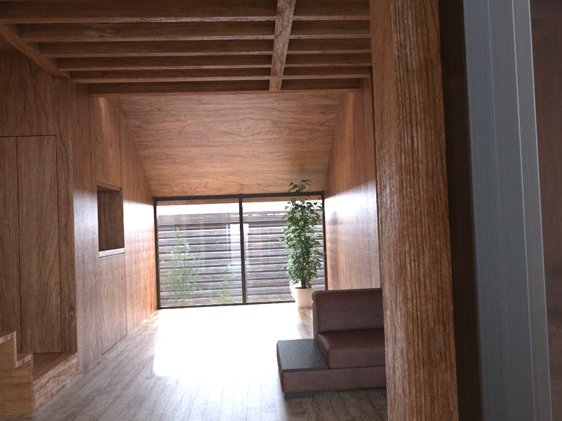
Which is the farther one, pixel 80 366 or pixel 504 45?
pixel 80 366

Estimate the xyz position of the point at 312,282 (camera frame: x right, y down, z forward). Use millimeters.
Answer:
(327, 976, 6904)

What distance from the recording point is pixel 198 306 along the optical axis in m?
6.77

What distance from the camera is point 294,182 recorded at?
22.0 ft

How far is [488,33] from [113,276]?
4725mm

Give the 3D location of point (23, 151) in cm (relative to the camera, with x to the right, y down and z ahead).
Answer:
(-205, -48, 375)

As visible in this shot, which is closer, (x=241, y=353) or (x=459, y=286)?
(x=459, y=286)

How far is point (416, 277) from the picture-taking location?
1.80ft

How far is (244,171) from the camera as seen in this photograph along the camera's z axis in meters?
6.42

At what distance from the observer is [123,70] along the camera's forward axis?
385cm

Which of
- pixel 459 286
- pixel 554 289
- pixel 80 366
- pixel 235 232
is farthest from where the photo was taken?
pixel 235 232

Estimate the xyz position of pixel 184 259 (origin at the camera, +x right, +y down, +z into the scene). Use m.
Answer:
(-1.46, 0.65, 6.79)

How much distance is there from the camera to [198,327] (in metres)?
5.35

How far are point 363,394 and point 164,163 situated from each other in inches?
163

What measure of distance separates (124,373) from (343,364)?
1.77 m

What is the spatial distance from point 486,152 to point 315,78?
12.1ft

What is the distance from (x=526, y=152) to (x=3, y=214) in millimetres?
4069

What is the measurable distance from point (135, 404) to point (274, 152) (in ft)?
12.3

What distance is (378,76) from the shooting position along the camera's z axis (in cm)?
62

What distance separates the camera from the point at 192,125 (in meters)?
5.63

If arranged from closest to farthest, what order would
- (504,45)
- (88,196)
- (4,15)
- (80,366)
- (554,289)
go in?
(554,289), (504,45), (4,15), (80,366), (88,196)

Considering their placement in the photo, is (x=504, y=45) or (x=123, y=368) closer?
(x=504, y=45)

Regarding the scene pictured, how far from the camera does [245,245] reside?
6.85 metres
